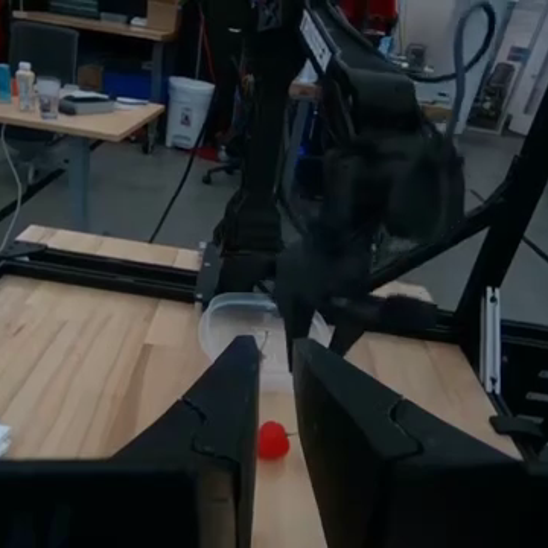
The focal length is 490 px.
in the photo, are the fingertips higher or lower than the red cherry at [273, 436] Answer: higher
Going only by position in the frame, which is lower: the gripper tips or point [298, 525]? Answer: point [298, 525]
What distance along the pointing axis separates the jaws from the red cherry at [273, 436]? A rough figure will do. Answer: 34 centimeters
